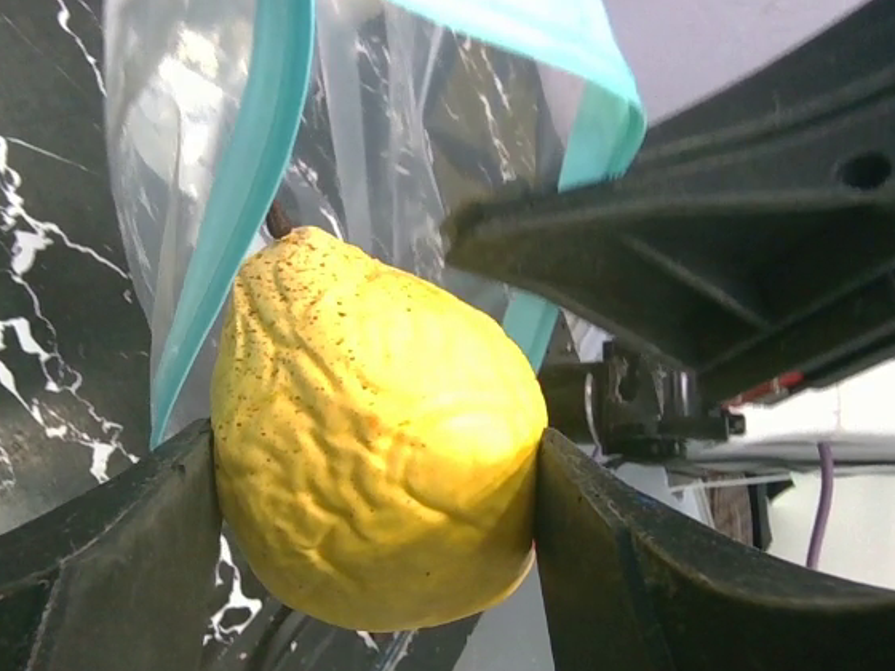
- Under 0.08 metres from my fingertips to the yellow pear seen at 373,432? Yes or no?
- yes
